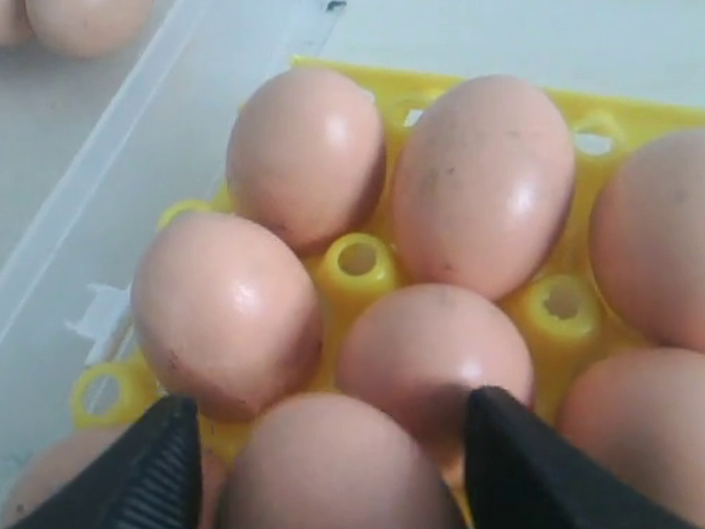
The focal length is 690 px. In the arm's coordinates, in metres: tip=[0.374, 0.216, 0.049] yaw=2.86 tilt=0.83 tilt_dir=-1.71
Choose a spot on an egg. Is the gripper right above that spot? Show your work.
Egg: pixel (341, 522)
Where the gripper would land: (331, 444)
Gap right in the picture ≈ 0.004 m
Gap up in the picture ≈ -0.014 m
Picture right, in the arm's axes = (cos(yaw), sin(yaw)) = (cos(2.86), sin(2.86)) = (-0.961, 0.278)
Picture up, in the arm's axes = (-sin(yaw), cos(yaw)) = (-0.278, -0.961)
Move = gap right × picture right + gap up × picture up = 0.004 × (-0.961, 0.278) + (-0.014) × (-0.278, -0.961) = (0.000, 0.015) m
New position = tip + move = (0.374, 0.216) + (0.000, 0.015) = (0.374, 0.231) m
Length of the move = √(0.000² + 0.015²) = 0.015 m
Lined up (within 0.02 m)? 0.015 < 0.02, so yes
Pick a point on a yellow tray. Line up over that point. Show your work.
Yellow tray: pixel (560, 315)
Where the gripper would land: (331, 444)
Gap right in the picture ≈ 0.048 m
Gap up in the picture ≈ 0.034 m
Picture right, in the arm's axes = (cos(yaw), sin(yaw)) = (cos(2.86), sin(2.86)) = (-0.961, 0.278)
Picture up, in the arm's axes = (-sin(yaw), cos(yaw)) = (-0.278, -0.961)
Move = gap right × picture right + gap up × picture up = 0.048 × (-0.961, 0.278) + 0.034 × (-0.278, -0.961) = (-0.056, -0.019) m
New position = tip + move = (0.374, 0.216) + (-0.056, -0.019) = (0.318, 0.197) m
Length of the move = √((-0.056)² + (-0.019)²) = 0.059 m
Lined up before moving (within 0.02 m)? 0.059 ≥ 0.02, so no
